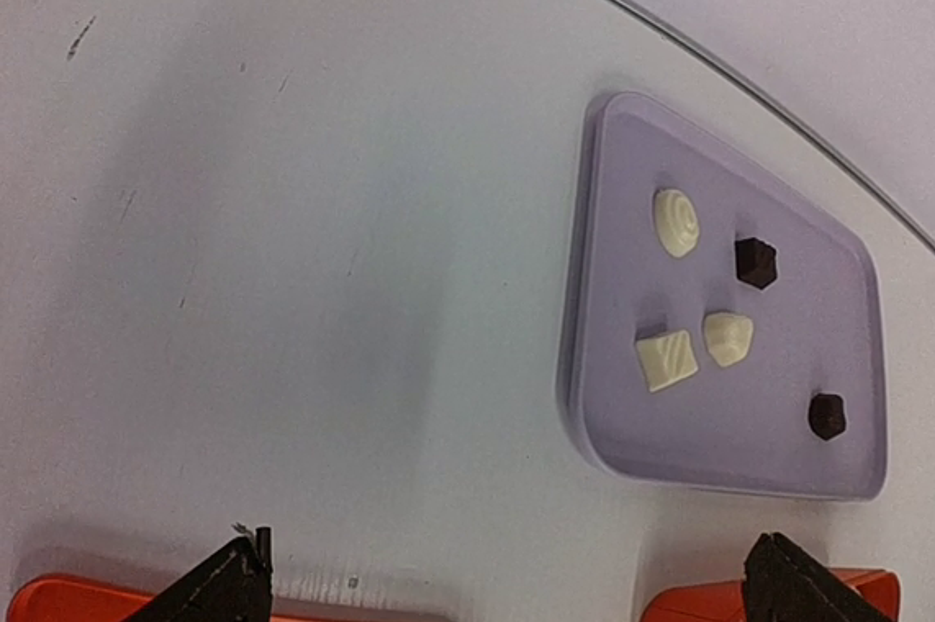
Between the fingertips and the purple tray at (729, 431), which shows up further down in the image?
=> the fingertips
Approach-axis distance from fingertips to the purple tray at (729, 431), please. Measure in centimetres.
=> 17.0
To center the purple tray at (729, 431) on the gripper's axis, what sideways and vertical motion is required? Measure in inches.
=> 4.9 to the right, then 4.3 down
